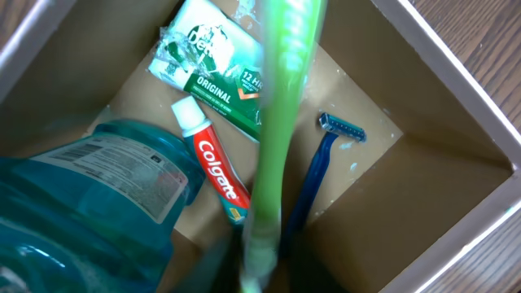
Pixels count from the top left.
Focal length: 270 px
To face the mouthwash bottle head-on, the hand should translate 6 centimeters to the left and 1 centimeter up.
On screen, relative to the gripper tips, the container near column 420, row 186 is higher.
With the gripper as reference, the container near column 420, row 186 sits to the right.
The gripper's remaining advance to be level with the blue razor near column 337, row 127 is 11 centimeters.
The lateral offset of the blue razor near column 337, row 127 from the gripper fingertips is 6 centimeters to the right.
